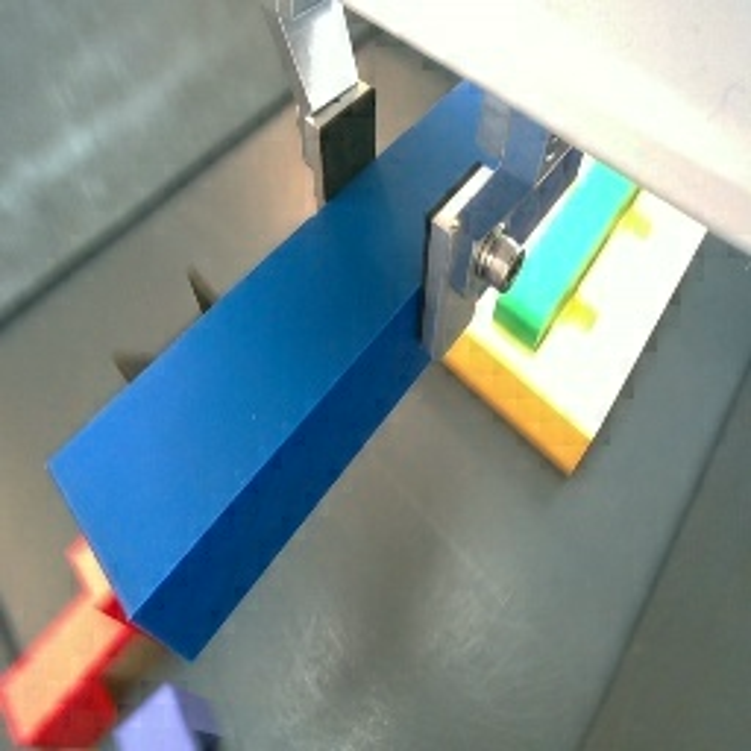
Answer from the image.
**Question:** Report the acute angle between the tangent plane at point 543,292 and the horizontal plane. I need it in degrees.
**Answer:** 1

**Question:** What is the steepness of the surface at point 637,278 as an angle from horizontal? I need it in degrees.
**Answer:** 1

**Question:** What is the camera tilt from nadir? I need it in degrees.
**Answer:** 33

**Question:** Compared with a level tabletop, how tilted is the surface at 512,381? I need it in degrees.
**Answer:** 90

